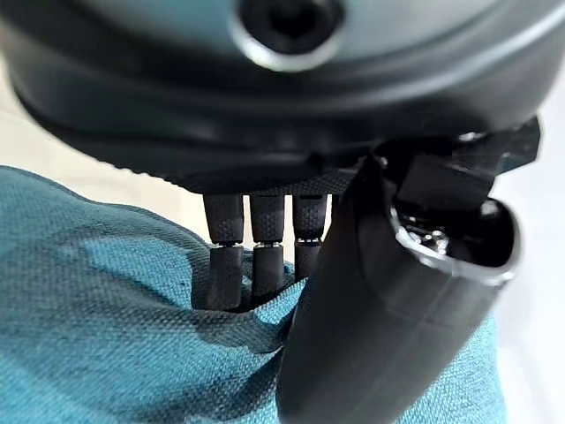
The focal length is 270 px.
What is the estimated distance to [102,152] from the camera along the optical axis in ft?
0.272

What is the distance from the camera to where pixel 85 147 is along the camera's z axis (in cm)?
8.1

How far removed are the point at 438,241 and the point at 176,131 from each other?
8.0 cm

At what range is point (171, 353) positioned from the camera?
3.44 inches

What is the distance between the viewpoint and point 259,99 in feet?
0.190

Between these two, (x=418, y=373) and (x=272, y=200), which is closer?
(x=418, y=373)

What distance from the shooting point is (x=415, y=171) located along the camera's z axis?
0.212ft

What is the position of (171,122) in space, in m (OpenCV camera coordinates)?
(-0.028, -0.023, 0.061)

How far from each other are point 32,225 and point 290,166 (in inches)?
4.32

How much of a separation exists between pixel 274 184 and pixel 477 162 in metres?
0.059

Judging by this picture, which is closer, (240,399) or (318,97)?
(318,97)

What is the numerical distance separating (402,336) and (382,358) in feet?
0.036

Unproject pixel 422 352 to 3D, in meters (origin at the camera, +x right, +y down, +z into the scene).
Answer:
(0.033, 0.034, 0.070)

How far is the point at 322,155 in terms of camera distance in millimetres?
73

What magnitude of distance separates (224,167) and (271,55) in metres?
0.041

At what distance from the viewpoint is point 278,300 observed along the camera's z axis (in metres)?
0.104

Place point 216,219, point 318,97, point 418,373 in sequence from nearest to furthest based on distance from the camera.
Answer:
point 318,97 < point 418,373 < point 216,219

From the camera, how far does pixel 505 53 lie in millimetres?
47

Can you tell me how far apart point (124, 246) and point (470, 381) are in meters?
0.164

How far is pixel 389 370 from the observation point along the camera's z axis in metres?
0.077

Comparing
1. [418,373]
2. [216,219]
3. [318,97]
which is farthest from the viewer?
[216,219]

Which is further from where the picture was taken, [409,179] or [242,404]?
[242,404]

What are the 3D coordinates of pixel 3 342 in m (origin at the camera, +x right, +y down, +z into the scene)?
(-0.095, 0.039, 0.085)
